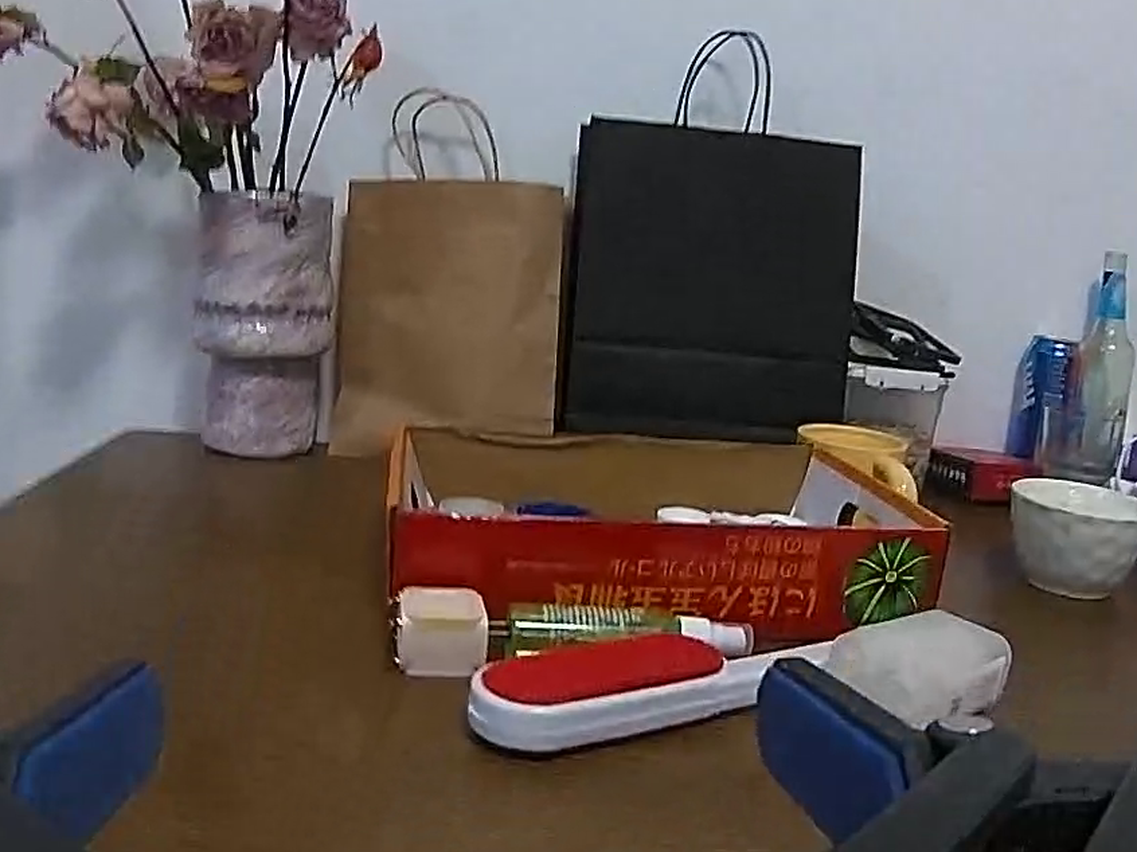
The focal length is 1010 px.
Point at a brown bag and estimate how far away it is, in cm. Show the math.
Pixel: (448, 315)
Edges: (340, 269), (560, 283)
Apparent size = sqrt((560 - 340)^2 + (283 - 269)^2) = 220 px
Actual size: about 21.0 cm
Distance = focal length * actual size / apparent size = 1010 * 21.0 / 220 = 96.4 cm
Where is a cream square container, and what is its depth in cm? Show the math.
Pixel: (440, 628)
Edges: (392, 631), (490, 634)
Apparent size = sqrt((490 - 392)^2 + (634 - 631)^2) = 98 px
Actual size: about 4.8 cm
Distance = focal length * actual size / apparent size = 1010 * 4.8 / 98 = 49.5 cm
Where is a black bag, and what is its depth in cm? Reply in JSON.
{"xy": [710, 280], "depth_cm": 86.0}
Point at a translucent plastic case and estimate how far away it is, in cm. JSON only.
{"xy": [923, 663], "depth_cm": 43.0}
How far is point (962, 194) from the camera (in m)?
0.936
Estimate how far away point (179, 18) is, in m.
0.932
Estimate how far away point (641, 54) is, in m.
0.929
